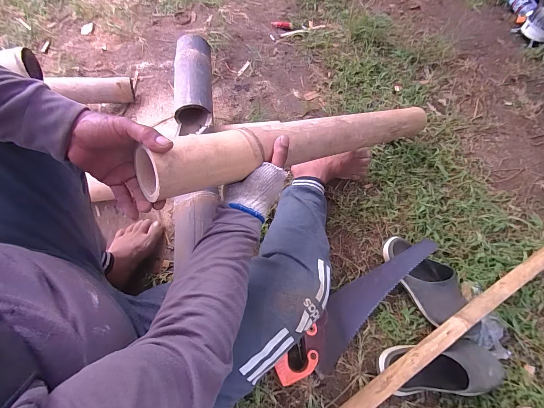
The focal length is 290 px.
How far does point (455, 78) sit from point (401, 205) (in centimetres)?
61.3

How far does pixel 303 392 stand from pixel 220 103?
837mm

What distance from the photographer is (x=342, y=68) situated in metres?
1.059

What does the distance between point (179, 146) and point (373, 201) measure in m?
0.583

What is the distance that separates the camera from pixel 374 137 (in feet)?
2.156

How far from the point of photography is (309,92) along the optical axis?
40.04 inches

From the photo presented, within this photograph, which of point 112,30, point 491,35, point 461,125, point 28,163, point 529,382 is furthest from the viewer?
point 491,35

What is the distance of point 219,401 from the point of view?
0.391 metres

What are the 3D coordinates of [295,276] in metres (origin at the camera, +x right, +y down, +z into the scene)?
(0.036, 0.112, 0.446)

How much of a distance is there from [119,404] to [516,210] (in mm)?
1030

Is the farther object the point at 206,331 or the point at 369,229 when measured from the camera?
the point at 369,229

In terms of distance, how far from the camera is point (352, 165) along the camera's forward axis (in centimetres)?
77.3

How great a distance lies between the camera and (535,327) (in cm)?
71.0

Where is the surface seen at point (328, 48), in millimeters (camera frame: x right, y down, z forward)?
(219, -607, 1131)

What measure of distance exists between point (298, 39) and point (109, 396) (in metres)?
1.266

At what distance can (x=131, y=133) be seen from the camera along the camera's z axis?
33.0 cm

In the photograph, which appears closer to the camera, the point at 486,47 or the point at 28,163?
the point at 28,163

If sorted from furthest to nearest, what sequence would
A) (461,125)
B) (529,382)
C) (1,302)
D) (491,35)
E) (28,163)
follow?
1. (491,35)
2. (461,125)
3. (529,382)
4. (28,163)
5. (1,302)

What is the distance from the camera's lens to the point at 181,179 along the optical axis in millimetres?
353

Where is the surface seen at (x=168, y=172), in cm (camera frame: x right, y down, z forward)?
(-12.1, -3.7, 33.7)

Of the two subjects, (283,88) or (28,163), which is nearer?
(28,163)

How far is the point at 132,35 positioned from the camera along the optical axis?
3.551 feet

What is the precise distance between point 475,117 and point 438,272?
61.8cm
